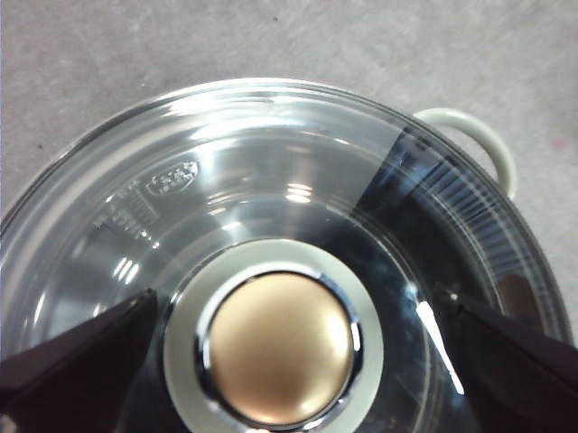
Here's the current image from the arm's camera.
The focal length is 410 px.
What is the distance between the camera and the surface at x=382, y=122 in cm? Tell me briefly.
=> Somewhere near 20.4 cm.
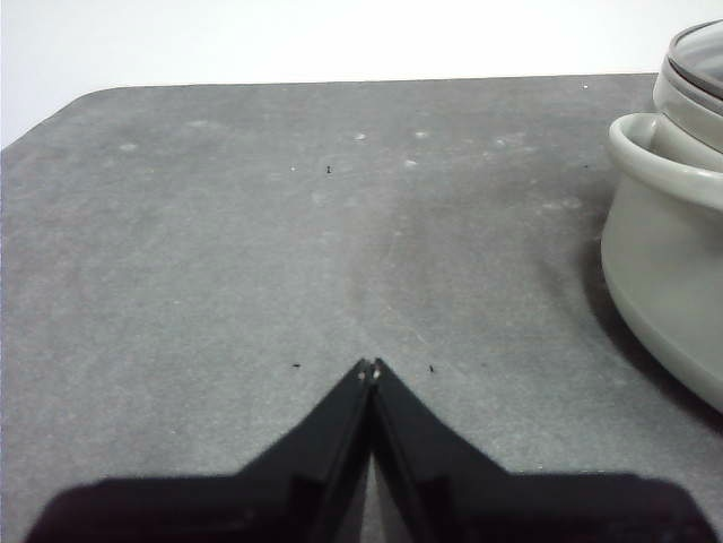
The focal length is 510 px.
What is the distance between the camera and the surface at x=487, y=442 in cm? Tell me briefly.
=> Somewhere near 23.6 cm.
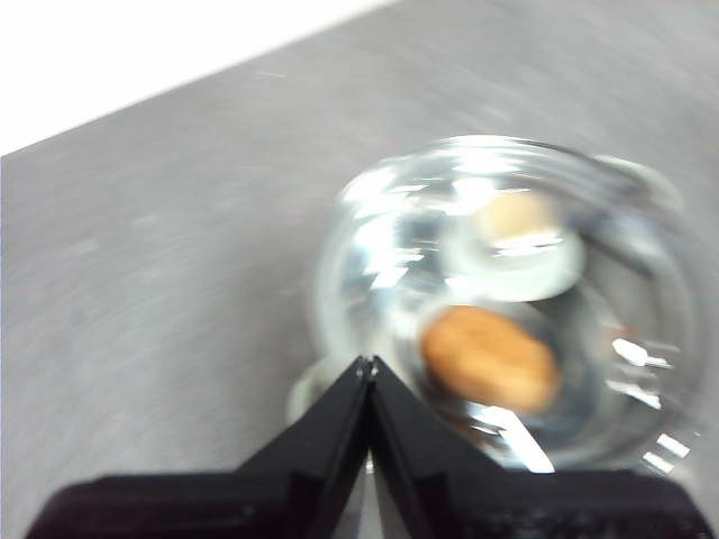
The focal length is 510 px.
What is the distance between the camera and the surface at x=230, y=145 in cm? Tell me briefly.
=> Somewhere near 61.2 cm.
